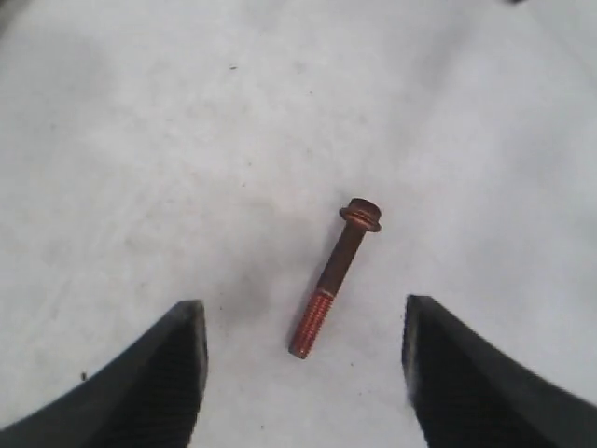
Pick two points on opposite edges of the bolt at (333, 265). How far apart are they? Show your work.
Actual size ≈ 7.6 cm
Edge pixels: (289, 343), (369, 203)
Size in the image = √((369 - 289)² + (343 - 203)²) = 161 px
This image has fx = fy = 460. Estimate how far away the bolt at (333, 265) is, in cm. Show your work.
Distance = focal length · actual size / size in the image = 460 · 7.6 / 161 = 21.7 cm
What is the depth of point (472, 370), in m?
0.081
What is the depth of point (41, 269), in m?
0.186
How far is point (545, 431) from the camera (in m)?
0.062
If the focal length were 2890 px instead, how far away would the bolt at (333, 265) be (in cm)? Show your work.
Distance = focal length · actual size / size in the image = 2890 · 7.6 / 161 = 136.4 cm
